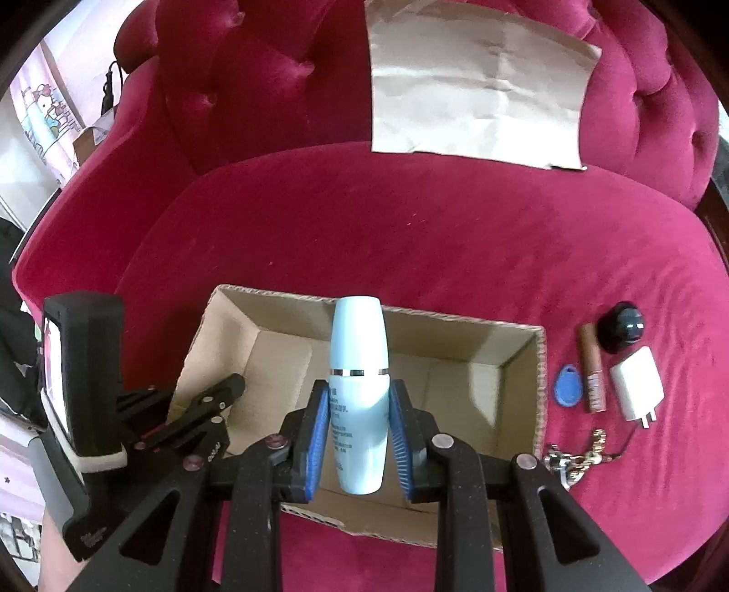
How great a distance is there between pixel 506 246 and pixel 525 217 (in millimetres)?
52

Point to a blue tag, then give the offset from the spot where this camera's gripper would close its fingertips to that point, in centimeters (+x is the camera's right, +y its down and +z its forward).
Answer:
[569,384], offset (16.4, 1.8, 4.1)

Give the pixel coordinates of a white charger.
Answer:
(636, 386)

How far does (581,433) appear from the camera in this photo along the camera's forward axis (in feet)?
0.505

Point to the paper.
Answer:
[477, 77]

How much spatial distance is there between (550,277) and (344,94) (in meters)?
0.364

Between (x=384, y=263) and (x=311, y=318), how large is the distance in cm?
9.6

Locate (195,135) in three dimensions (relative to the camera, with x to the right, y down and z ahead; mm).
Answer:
(-316, -346, 389)

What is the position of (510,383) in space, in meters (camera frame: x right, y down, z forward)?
(0.102, 0.046, 0.166)

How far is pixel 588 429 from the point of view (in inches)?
6.03

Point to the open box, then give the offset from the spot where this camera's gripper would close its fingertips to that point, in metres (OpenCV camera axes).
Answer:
[456,387], offset (0.068, 0.015, 0.060)

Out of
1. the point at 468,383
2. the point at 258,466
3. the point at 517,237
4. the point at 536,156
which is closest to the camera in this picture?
the point at 258,466

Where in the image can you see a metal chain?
(577,459)

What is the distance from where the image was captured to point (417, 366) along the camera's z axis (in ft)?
0.659

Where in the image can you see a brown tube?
[591,368]

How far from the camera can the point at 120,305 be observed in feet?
0.269

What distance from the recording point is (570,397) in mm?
167

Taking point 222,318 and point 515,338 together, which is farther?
point 222,318

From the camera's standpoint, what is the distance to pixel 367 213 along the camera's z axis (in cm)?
28.2

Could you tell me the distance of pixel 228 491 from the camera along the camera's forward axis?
62 millimetres

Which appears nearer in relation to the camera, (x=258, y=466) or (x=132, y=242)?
(x=258, y=466)

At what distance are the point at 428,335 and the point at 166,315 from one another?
28.9 cm

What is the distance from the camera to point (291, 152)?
1.264ft
